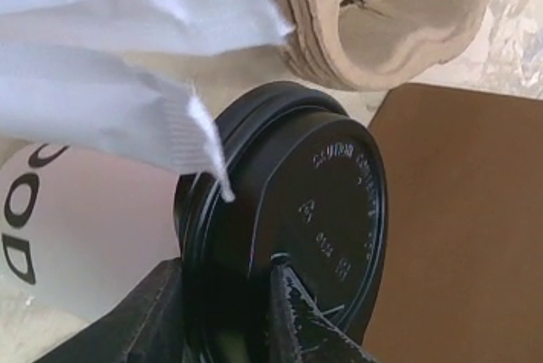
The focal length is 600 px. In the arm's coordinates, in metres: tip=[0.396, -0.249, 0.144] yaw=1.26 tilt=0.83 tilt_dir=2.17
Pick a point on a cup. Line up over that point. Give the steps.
Cup: pixel (77, 221)
Where the gripper would land: (226, 271)
Gap right in the picture ≈ -0.021 m
Gap up in the picture ≈ 0.004 m
Picture right, in the arm's axes = (cos(yaw), sin(yaw)) = (cos(1.26), sin(1.26)) = (0.306, 0.952)
Picture up, in the arm's axes = (-sin(yaw), cos(yaw)) = (-0.952, 0.306)
Move = gap right × picture right + gap up × picture up = -0.021 × (0.306, 0.952) + 0.004 × (-0.952, 0.306) = (-0.010, -0.019) m
New position = tip + move = (0.396, -0.249) + (-0.010, -0.019) = (0.386, -0.268) m
Length of the move = √((-0.010)² + (-0.019)²) = 0.021 m
Lined up to begin with (within 0.02 m)? 0.021 ≥ 0.02, so no
